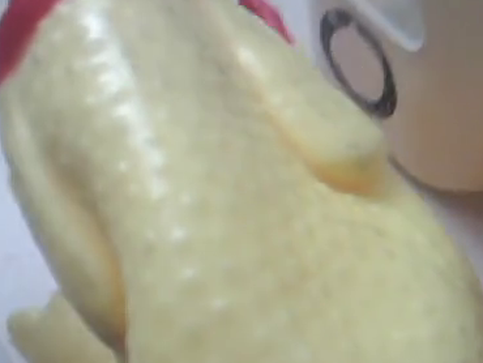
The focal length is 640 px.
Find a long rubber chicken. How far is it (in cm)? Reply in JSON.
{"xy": [295, 321], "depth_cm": 8.6}
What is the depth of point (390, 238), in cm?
10.1
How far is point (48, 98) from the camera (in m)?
0.102
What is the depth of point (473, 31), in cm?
24.3
